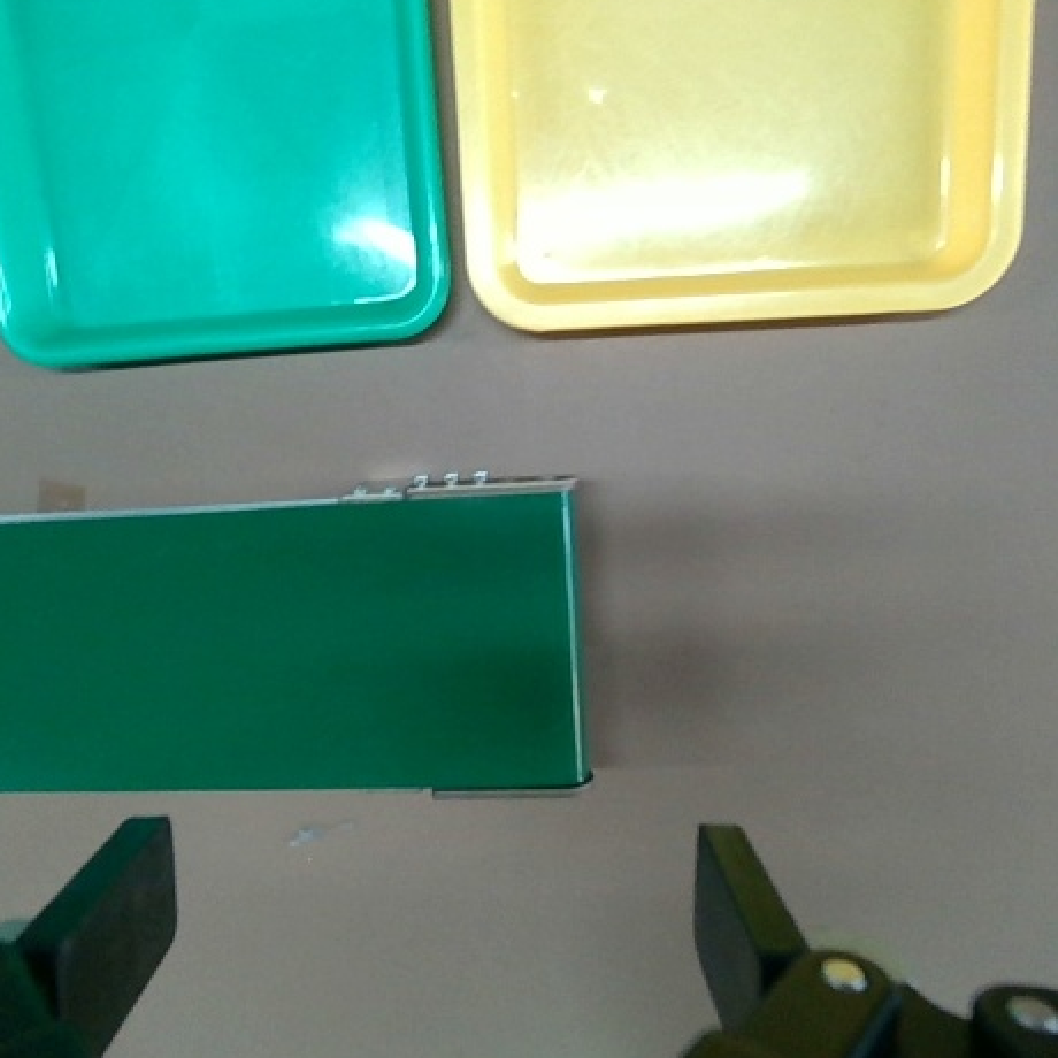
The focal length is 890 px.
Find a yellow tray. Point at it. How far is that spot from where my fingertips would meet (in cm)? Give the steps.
Where the fingertips would meet: at (444, 845), depth ~ 16.4 cm
Yellow tray: at (704, 143), depth ~ 44.9 cm
Ahead = object depth - fingertip depth = 44.9 - 16.4 = 28.5 cm
Right of the fingertips ~ 11.3 cm
Down from the fingertips ~ -25.1 cm
Total distance = sqrt(ahead**2 + right**2 + down**2) = sqrt(28.5**2 + 11.3**2 + (-25.1)**2) = 39.6 cm
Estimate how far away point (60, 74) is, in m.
0.48
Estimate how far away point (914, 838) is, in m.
0.51
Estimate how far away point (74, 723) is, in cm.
46.8
